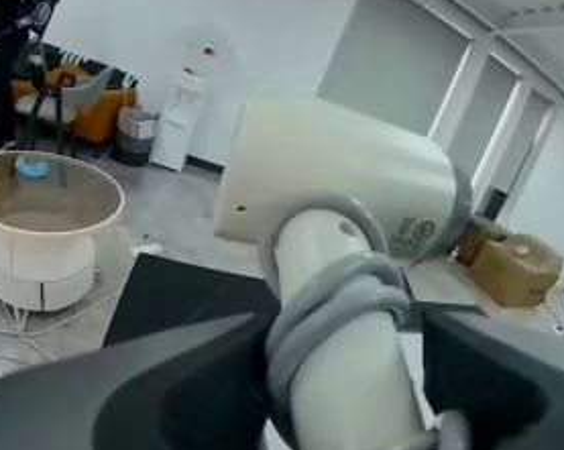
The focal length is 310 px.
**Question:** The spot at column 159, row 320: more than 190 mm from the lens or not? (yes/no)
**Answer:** yes

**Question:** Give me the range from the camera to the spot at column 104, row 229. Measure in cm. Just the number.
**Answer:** 102.0

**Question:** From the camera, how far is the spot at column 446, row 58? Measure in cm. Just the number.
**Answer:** 277.7

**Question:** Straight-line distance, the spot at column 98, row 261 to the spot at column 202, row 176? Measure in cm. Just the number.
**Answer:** 152.5

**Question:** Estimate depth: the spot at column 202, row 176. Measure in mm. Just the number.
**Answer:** 2815

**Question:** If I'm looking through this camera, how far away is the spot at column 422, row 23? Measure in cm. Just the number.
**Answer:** 257.7

